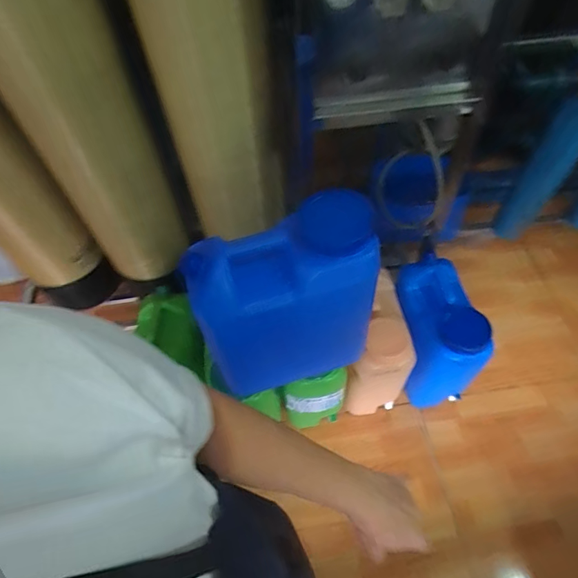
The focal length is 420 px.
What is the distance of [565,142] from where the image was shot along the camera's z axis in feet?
3.335

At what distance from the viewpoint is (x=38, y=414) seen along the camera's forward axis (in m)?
0.176

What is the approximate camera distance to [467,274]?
1.574m

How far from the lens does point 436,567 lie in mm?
1127

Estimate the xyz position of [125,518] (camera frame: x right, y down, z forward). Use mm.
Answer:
(-72, 100, 186)

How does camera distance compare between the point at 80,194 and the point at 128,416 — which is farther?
the point at 80,194

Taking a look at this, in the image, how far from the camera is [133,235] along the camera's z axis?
1.148 meters

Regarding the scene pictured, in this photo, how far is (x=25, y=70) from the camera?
765mm

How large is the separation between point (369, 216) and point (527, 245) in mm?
1245

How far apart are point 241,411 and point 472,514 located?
1085mm

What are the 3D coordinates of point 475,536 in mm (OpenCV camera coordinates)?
(511, 679, 1163)

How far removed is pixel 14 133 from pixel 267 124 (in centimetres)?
54.2

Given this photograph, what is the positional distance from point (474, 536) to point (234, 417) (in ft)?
3.569

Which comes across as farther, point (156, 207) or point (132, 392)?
point (156, 207)

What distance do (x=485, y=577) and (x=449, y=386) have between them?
492 millimetres

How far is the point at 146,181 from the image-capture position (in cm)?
106.7

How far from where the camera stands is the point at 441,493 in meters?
1.236

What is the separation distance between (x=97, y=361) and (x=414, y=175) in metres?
1.151

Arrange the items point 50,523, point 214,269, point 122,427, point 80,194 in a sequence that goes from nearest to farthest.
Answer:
point 50,523, point 122,427, point 214,269, point 80,194

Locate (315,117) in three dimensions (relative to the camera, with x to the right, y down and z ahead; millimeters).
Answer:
(49, -318, 788)

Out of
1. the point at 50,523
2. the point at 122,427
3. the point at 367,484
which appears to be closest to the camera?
the point at 50,523

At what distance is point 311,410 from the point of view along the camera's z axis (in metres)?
1.160

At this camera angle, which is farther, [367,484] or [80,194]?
[80,194]
